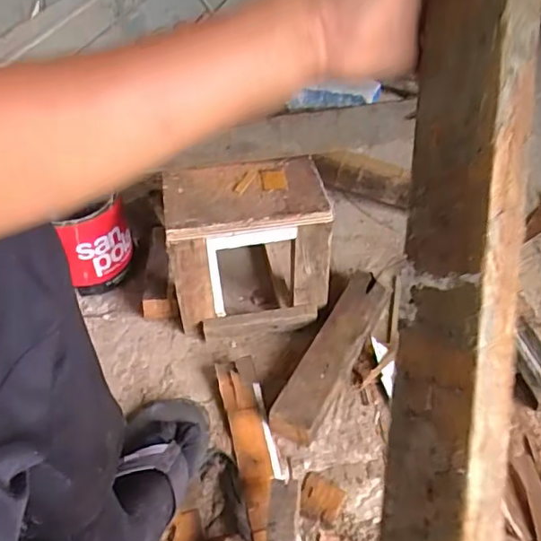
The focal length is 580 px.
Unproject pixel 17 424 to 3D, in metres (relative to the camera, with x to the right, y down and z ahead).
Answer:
(-0.165, 0.101, 0.376)

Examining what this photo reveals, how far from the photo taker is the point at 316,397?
30.05 inches

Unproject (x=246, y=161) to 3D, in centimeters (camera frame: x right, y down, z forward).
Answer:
(-3.6, -16.0, 84.3)

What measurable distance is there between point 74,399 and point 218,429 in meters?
0.358

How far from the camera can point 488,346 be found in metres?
0.324

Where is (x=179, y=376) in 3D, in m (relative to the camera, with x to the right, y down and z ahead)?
(-0.131, 0.152, 0.836)

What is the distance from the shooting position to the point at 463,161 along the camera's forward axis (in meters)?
0.338

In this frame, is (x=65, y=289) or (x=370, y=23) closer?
(x=370, y=23)

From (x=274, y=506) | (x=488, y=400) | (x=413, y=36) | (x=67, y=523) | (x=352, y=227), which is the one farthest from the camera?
(x=352, y=227)

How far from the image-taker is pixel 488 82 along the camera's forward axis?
1.088 feet

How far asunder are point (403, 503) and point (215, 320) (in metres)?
0.563

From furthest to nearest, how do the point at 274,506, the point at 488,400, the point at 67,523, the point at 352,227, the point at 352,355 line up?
the point at 352,227
the point at 352,355
the point at 274,506
the point at 67,523
the point at 488,400

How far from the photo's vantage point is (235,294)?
3.130ft

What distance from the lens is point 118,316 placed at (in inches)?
36.52

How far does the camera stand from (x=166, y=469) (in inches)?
27.75

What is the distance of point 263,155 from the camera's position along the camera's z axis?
0.845m

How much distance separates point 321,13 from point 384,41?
6.4 centimetres

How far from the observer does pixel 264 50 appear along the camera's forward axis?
0.324 meters

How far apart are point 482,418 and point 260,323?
572 mm

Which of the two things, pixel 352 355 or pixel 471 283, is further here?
pixel 352 355

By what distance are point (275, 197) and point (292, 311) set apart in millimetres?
183

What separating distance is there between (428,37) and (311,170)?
467 mm

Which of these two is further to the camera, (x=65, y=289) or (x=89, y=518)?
(x=89, y=518)
